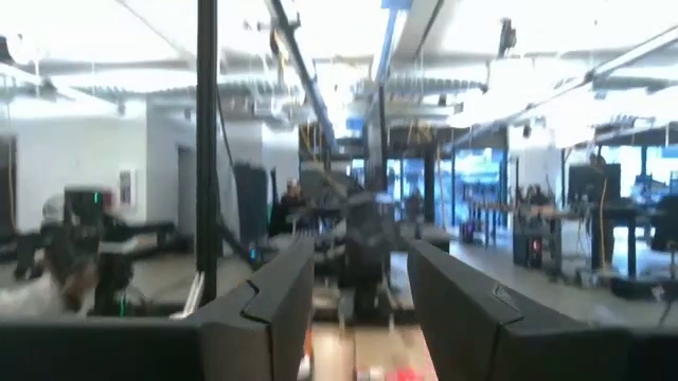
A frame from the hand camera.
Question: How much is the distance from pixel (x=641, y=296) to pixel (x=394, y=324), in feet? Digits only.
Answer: 13.4

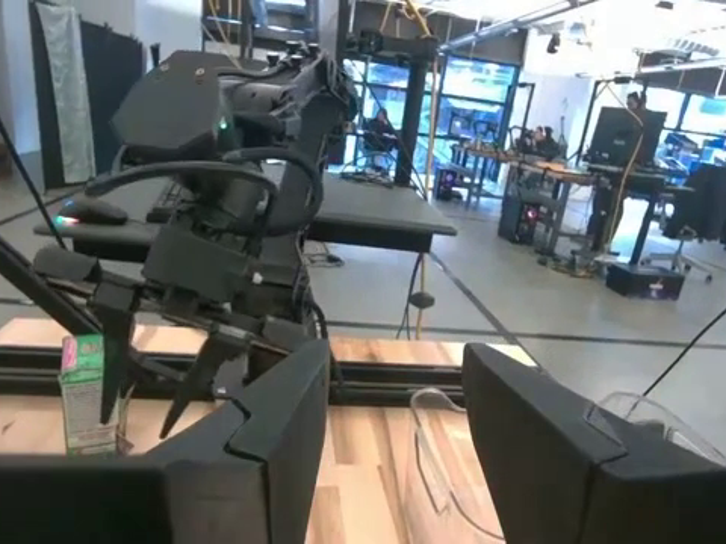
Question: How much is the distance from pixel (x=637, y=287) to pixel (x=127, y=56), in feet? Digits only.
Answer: 17.1

